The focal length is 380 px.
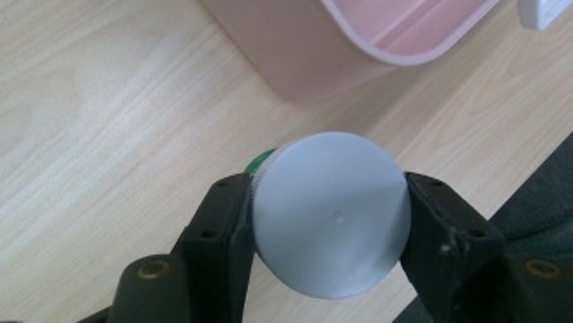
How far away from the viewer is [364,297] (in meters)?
0.255

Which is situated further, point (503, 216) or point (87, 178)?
point (503, 216)

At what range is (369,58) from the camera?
121 mm

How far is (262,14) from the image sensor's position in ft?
0.543

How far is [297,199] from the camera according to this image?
3.57 inches

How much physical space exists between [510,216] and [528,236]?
0.091 ft

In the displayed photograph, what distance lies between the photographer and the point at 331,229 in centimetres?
9.1

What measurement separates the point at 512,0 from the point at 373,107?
139mm

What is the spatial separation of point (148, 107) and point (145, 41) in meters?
0.038

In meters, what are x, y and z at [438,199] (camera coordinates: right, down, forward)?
(0.035, 0.009, 0.087)

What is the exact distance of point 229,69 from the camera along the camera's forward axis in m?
0.234

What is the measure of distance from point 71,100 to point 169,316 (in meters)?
0.196

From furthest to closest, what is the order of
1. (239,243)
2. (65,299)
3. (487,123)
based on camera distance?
(487,123) → (65,299) → (239,243)

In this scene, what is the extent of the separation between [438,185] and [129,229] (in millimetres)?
183

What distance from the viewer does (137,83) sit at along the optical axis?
222 mm

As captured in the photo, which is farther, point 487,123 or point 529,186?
point 529,186

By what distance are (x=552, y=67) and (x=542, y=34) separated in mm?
27

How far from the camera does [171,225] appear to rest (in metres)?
0.225

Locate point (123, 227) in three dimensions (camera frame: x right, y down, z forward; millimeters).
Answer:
(-94, 38, 219)

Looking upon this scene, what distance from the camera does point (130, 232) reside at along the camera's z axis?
0.722 ft

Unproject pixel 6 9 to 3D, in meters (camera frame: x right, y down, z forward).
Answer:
(-0.149, -0.081, 0.206)

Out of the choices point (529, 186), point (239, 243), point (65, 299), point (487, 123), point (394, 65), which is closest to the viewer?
point (239, 243)
